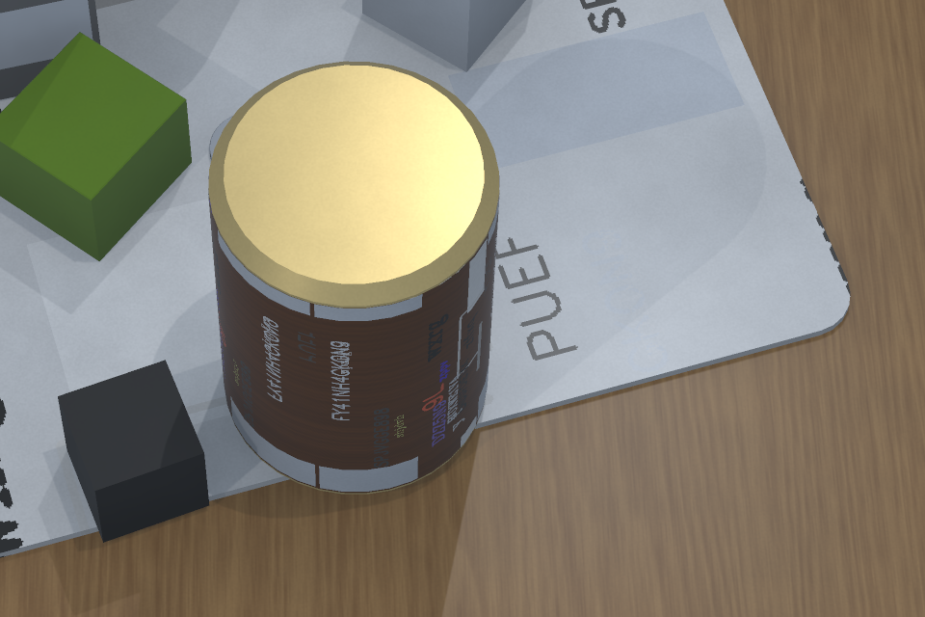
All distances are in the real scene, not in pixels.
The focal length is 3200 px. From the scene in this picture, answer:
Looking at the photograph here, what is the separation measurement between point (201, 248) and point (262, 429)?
0.257ft

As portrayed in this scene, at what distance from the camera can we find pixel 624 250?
929 mm

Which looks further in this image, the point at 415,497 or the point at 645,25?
the point at 645,25

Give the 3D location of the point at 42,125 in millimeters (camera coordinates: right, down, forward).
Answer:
(-119, -52, 906)

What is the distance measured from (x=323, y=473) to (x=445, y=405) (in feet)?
0.137

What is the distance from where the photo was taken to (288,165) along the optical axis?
31.89 inches

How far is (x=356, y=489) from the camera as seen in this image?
879mm

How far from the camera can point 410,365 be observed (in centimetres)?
82.6

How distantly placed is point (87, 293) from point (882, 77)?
9.76 inches

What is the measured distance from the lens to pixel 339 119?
2.682ft

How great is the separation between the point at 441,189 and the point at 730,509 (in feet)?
0.471

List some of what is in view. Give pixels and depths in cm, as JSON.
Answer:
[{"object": "cube", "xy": [134, 450], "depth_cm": 85.7}]

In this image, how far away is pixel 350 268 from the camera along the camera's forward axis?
2.608ft

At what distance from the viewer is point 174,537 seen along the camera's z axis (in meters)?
0.882

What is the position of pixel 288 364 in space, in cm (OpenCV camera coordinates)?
(-4.5, 1.5, 82.7)

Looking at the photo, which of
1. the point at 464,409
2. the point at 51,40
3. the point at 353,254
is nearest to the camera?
the point at 353,254

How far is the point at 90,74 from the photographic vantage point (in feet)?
3.003

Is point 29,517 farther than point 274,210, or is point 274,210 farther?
point 29,517
